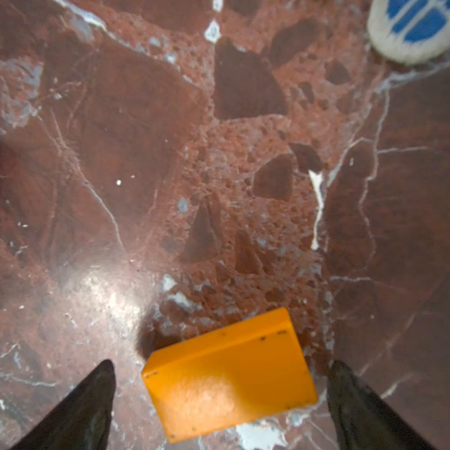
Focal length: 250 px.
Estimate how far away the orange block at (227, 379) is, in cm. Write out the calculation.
Actual size ≈ 5.7 cm
Edges: (154, 404), (302, 354)
Size in pixels = √((302 − 154)² + (404 − 354)²) = 156 px
Depth = focal length × actual size / size in pixels = 250 × 5.7 / 156 = 9.1 cm
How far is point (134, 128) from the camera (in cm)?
9.8
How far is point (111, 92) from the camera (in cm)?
9.7
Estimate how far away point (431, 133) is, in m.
0.086
